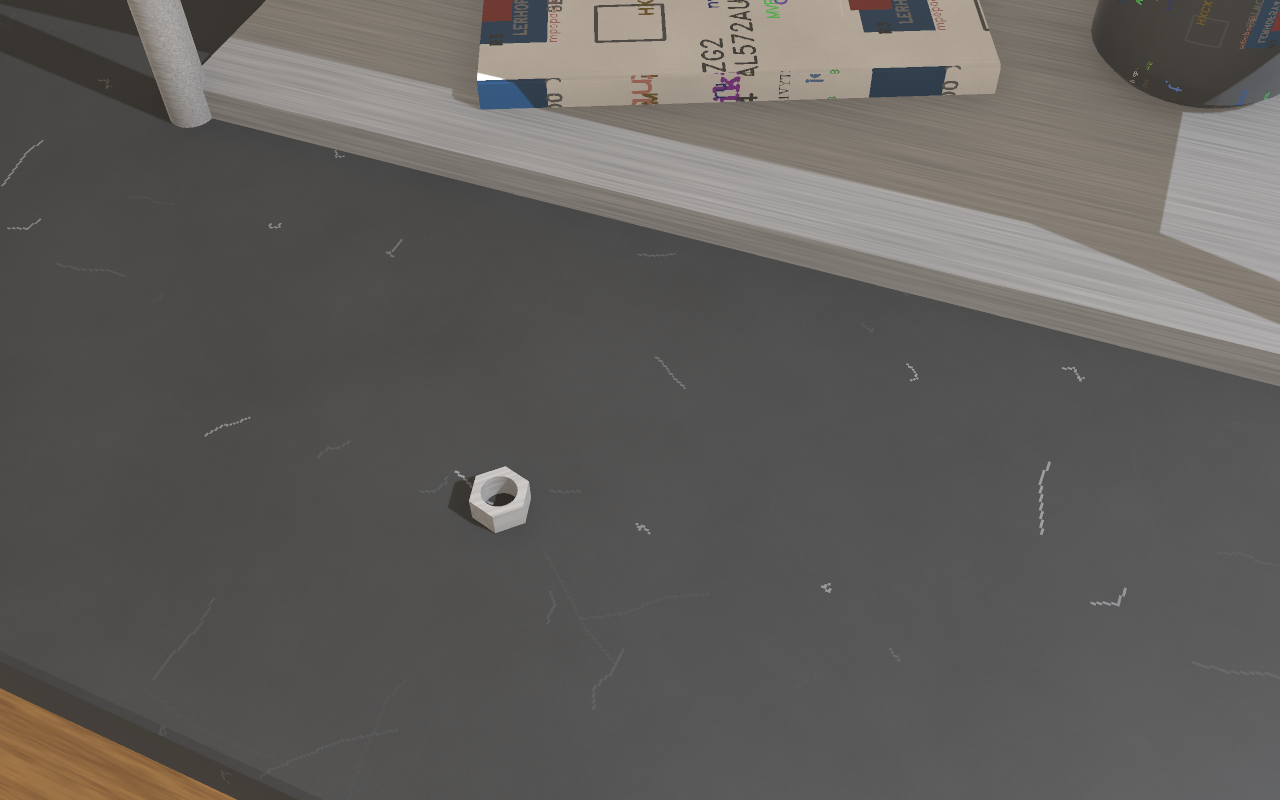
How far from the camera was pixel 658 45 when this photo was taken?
494 millimetres

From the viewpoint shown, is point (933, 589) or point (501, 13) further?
point (501, 13)

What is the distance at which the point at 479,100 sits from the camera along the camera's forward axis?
0.487 m

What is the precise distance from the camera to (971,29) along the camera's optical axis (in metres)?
0.497

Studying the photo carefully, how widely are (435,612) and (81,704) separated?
9.9 centimetres

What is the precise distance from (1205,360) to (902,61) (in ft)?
0.509

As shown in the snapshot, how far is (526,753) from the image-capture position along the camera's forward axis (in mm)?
340

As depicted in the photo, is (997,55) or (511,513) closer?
(511,513)

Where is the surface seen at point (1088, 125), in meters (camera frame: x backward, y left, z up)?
(-0.479, -0.164, 0.101)

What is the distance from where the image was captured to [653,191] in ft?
1.507

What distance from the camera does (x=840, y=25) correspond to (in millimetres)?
500

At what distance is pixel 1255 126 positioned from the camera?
1.564 feet

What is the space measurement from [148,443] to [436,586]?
0.358 ft

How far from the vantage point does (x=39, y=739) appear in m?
1.172

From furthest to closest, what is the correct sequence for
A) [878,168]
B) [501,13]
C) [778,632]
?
[501,13]
[878,168]
[778,632]

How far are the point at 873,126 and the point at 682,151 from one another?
0.235 ft

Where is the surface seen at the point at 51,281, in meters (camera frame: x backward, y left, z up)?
(-0.455, 0.205, 0.041)

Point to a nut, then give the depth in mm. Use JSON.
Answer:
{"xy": [497, 486], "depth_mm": 391}
